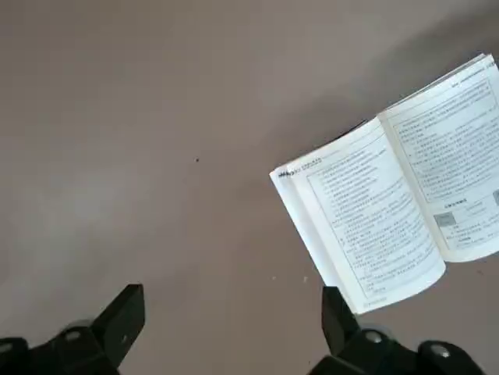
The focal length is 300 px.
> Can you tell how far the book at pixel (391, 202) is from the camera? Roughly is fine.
roughly 39 cm
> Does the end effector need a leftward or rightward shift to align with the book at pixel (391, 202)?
right
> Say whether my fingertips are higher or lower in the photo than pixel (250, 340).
higher
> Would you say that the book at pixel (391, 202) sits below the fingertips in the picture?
no
